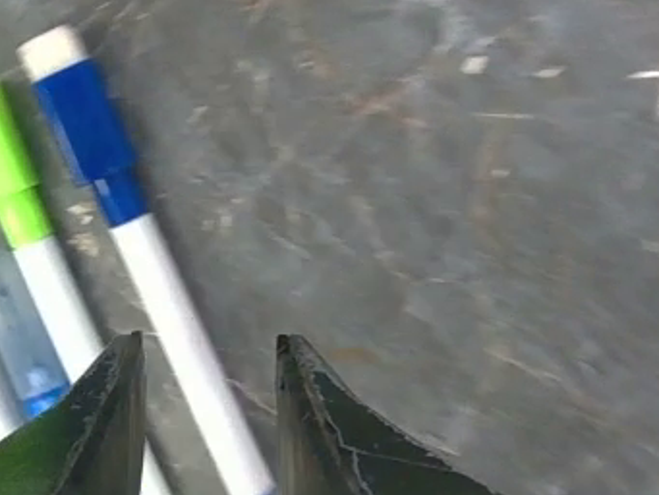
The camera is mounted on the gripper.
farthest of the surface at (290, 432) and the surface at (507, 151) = surface at (507, 151)
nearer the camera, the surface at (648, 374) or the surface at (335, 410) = surface at (335, 410)
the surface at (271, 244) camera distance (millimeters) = 183
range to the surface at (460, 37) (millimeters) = 180
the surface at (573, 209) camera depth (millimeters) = 186
